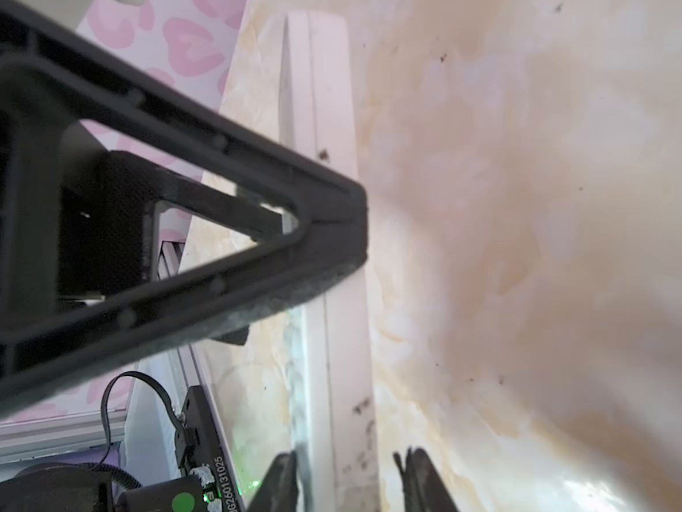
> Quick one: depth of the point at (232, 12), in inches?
around 16.6 in
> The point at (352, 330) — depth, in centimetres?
around 8.3 cm
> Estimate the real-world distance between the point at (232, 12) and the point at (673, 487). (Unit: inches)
around 19.2 in
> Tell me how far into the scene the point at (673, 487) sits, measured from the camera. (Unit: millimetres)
around 94 mm
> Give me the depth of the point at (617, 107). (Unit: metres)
around 0.110 m
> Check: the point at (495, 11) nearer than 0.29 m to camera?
yes
